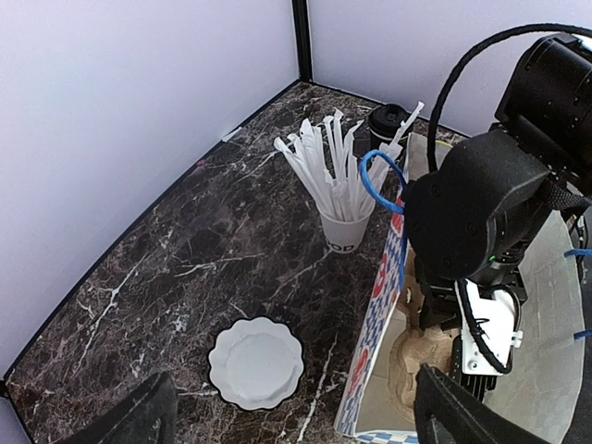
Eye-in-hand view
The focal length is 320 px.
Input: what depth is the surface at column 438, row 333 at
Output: It's 28.8 cm away.
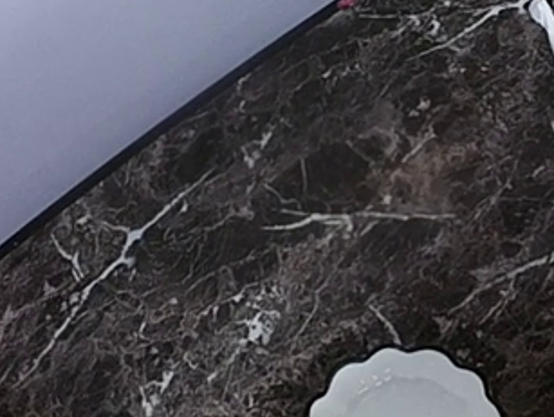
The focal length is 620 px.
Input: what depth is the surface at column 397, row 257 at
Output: It's 51.3 cm away.
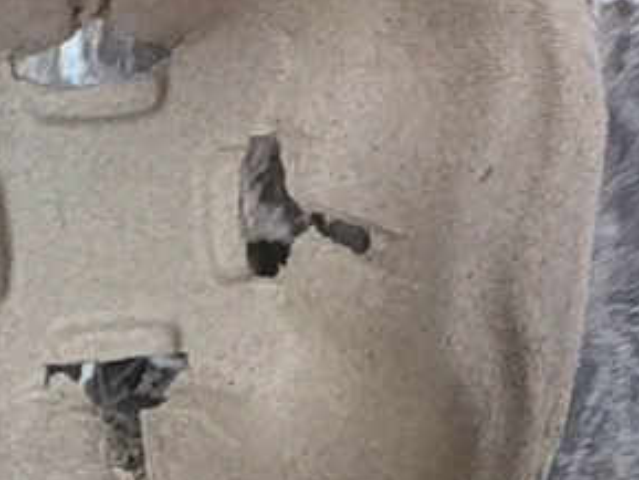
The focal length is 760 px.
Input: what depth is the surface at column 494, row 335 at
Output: It's 8.4 cm away.
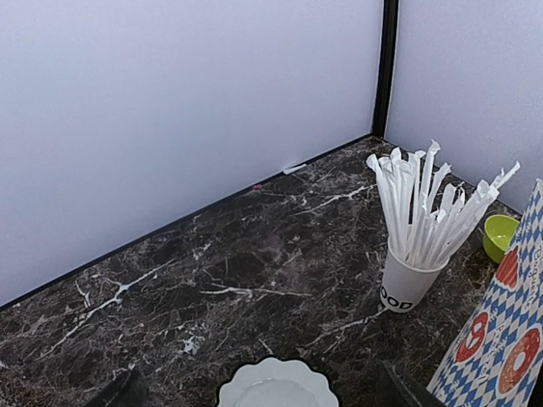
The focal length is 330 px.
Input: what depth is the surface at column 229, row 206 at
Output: It's 65.7 cm away.
